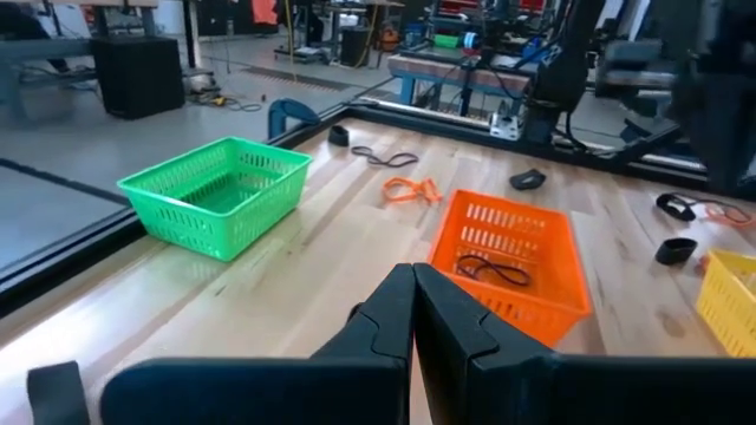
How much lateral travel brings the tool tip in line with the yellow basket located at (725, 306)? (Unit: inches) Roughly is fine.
Right 11 inches.

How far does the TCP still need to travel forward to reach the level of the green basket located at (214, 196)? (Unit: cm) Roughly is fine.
30 centimetres.

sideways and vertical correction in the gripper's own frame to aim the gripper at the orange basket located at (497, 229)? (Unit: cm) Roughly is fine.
Right 11 centimetres, then down 9 centimetres.

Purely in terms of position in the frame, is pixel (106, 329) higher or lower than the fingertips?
Lower.

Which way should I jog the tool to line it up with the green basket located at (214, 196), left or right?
Left.

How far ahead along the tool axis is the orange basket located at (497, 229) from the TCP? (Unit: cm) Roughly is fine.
26 centimetres.

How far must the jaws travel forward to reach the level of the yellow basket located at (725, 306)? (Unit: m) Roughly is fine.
0.17 metres.

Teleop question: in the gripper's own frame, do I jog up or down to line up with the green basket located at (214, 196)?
Down.

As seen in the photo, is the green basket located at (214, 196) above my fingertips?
Yes.

